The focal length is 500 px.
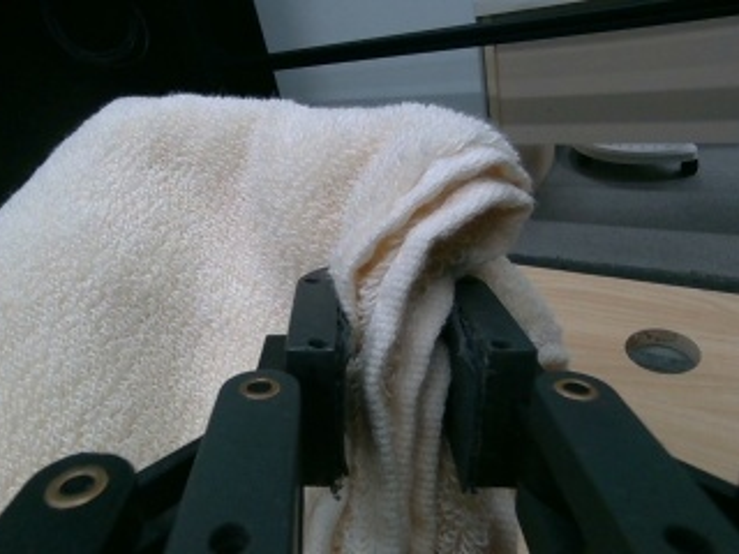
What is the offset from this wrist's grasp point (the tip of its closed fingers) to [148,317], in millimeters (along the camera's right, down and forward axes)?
(-57, 4, 9)

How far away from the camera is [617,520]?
4.8cm

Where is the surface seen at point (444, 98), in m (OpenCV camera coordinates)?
(0.210, -0.506, 1.429)

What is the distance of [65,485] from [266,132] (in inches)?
3.94

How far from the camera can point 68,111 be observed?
3.946 ft

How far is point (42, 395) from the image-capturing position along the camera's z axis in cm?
10.5

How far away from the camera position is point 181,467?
0.063 metres

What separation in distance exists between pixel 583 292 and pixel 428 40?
80.6 centimetres

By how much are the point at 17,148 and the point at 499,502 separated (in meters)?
1.379

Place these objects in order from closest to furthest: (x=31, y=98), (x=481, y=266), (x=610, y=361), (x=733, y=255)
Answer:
(x=481, y=266) < (x=610, y=361) < (x=31, y=98) < (x=733, y=255)

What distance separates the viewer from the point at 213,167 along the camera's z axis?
0.138 meters

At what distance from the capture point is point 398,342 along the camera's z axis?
87 millimetres

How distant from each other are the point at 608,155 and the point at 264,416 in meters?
1.930

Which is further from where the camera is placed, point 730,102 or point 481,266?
point 730,102

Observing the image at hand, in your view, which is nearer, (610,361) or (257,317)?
(257,317)

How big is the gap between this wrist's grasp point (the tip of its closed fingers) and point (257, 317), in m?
0.034

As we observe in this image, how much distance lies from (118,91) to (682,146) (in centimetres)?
170.7

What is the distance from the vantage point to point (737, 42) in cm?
108.2

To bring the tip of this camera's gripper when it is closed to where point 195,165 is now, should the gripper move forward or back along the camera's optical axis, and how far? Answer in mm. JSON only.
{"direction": "forward", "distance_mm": 26}

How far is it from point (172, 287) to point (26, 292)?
0.111 ft

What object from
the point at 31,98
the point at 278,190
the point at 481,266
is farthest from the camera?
the point at 31,98

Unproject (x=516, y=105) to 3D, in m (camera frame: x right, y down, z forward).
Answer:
(0.392, -0.463, 1.368)

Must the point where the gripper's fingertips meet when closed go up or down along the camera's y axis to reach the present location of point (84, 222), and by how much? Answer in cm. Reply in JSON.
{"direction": "up", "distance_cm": 2.1}

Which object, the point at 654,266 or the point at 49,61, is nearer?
the point at 49,61

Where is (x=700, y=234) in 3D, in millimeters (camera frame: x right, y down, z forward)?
(913, -118, 1429)

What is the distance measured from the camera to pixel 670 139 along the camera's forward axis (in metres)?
1.248

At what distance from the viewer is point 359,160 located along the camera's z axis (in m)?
0.105
